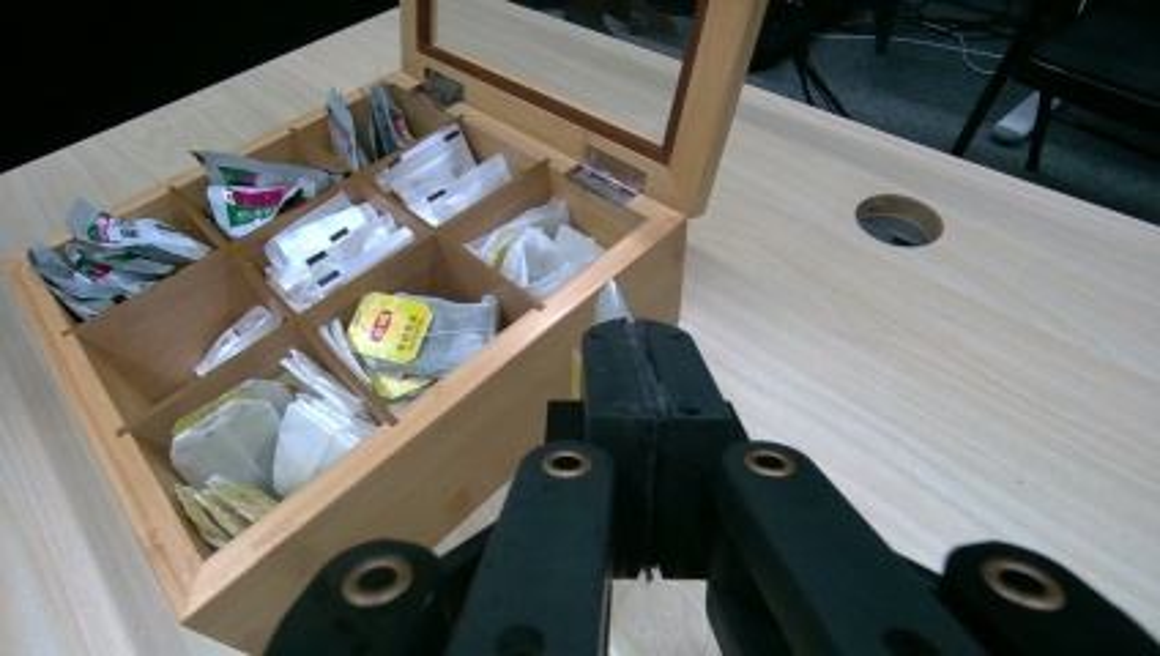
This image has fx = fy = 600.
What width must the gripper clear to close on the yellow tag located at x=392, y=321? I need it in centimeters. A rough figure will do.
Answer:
3cm
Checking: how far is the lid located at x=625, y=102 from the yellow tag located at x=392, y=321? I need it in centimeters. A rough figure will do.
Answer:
15cm
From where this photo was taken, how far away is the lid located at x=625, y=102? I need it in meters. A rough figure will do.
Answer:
0.28m
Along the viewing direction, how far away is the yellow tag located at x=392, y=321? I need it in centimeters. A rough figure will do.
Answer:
25cm
